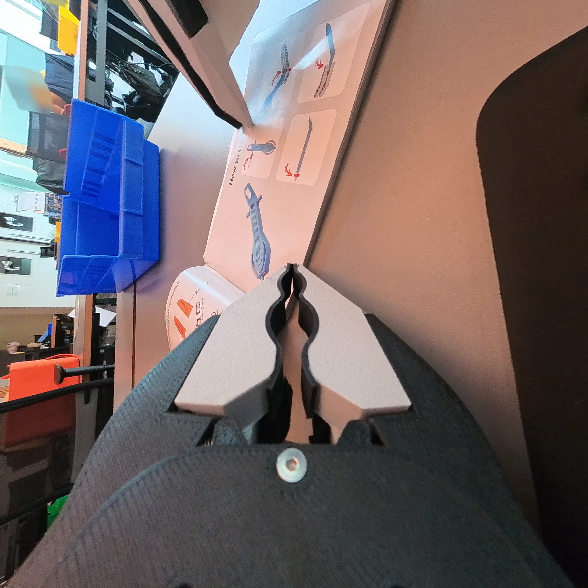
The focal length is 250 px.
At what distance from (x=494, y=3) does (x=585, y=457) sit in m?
0.151

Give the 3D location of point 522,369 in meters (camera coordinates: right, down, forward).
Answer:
(0.070, 0.023, 0.076)

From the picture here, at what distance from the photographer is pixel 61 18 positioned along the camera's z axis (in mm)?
1747

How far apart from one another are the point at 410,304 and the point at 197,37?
7.16 inches

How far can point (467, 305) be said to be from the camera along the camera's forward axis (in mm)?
93

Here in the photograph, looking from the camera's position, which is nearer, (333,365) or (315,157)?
(333,365)

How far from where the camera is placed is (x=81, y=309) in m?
1.470

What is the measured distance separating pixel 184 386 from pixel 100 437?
2.0cm

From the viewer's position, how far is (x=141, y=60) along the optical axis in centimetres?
252.4

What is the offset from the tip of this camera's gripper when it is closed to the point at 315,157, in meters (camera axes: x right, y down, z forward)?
(0.013, -0.067, -0.003)

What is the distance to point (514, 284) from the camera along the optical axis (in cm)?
7.7

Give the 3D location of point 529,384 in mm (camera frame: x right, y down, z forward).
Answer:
(70, 27, 74)

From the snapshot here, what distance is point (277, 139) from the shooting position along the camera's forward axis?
0.176 metres

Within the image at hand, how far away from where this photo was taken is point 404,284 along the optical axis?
0.111m

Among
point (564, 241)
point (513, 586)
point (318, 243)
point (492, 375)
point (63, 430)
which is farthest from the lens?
point (63, 430)

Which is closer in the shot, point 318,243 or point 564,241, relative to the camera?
point 564,241

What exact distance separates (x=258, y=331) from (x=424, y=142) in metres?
0.107

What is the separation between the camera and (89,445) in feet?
3.807

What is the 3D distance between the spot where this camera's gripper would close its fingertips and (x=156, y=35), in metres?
0.180

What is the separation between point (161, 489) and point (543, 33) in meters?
0.167

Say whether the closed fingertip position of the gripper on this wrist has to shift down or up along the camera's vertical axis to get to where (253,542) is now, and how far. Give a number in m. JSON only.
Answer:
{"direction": "down", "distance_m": 0.056}

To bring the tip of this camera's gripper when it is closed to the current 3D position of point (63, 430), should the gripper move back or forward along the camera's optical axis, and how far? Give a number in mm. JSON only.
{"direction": "forward", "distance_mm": 940}

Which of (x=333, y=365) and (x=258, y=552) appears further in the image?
(x=333, y=365)

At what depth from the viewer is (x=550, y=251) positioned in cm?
6.7

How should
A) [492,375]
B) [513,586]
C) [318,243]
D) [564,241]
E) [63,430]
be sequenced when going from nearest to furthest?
[513,586], [564,241], [492,375], [318,243], [63,430]

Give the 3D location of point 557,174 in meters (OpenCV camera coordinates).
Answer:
(0.071, -0.032, 0.066)

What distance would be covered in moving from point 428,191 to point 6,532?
2858 mm
